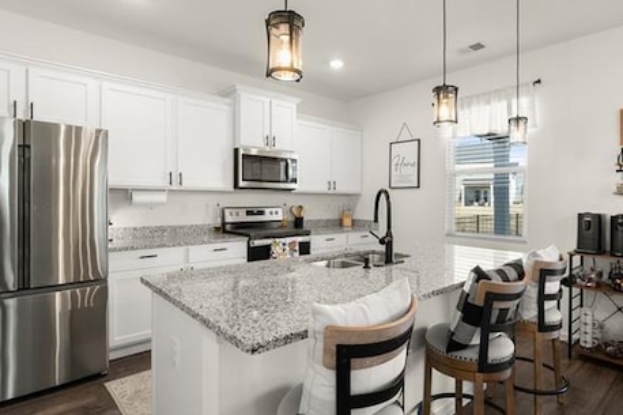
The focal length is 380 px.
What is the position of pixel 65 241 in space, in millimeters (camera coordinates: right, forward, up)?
(-1704, 2809, -229)

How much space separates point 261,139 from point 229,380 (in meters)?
3.21

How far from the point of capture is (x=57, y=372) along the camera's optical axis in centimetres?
280

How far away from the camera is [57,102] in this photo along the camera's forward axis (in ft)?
10.4

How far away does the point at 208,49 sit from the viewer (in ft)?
12.5

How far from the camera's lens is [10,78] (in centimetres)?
298

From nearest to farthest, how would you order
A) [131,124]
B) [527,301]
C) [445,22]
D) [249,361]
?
1. [249,361]
2. [527,301]
3. [445,22]
4. [131,124]

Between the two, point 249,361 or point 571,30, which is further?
point 571,30

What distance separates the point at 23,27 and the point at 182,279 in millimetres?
2848

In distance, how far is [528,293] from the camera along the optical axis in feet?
7.31

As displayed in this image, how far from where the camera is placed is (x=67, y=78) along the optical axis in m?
3.20

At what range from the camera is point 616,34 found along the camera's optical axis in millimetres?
3032

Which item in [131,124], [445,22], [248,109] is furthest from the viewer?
[248,109]

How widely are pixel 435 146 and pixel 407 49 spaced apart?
1.31 metres

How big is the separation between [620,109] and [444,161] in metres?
1.76

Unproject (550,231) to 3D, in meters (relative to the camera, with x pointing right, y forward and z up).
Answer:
(2.30, 3.53, -0.23)

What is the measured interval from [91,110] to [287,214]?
2.47 m

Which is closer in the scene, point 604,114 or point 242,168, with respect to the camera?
point 604,114

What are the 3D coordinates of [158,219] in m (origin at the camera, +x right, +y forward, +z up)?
(-1.53, 3.99, -0.11)

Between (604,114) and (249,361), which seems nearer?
(249,361)

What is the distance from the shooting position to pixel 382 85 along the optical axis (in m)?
4.81

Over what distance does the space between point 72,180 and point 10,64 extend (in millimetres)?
1058

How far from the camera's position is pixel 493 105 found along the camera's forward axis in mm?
3857
